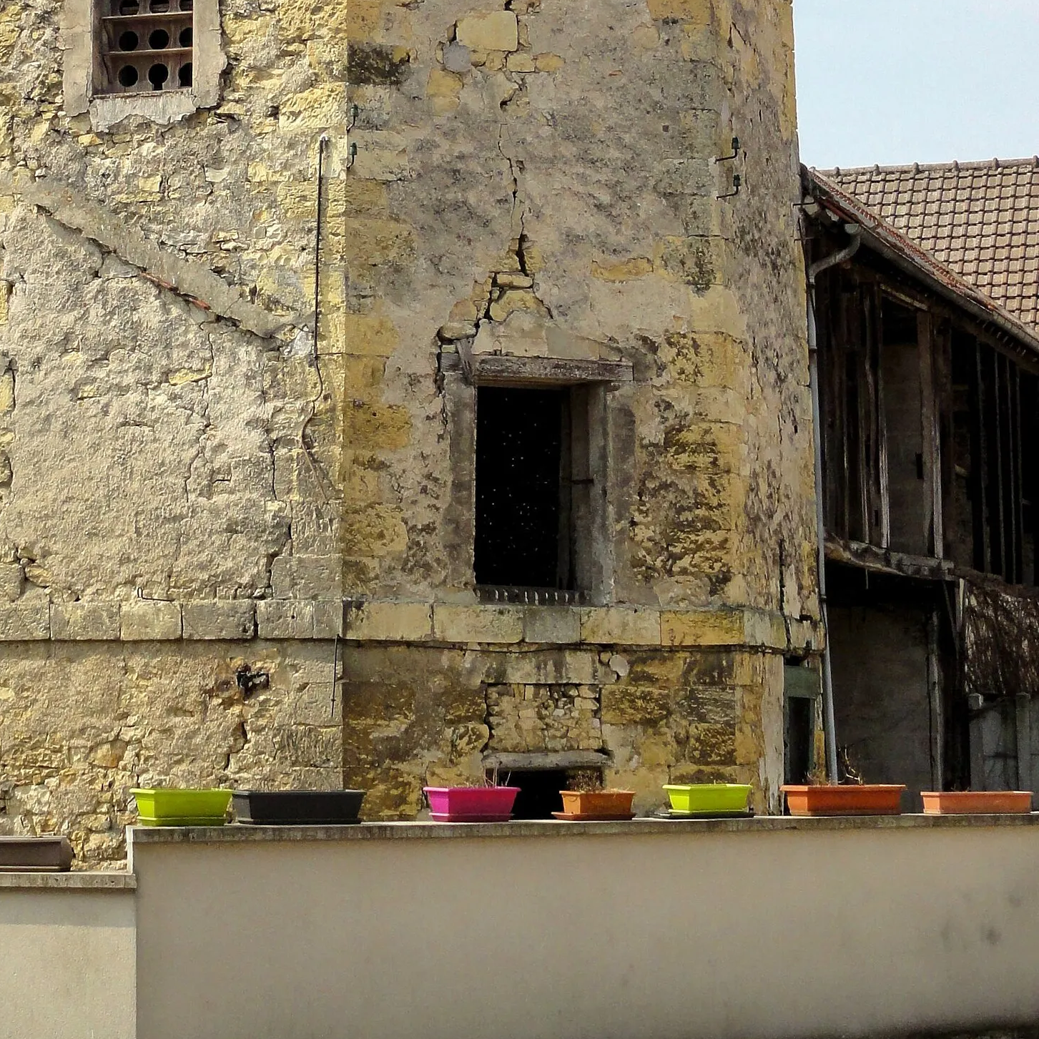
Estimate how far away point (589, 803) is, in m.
11.664
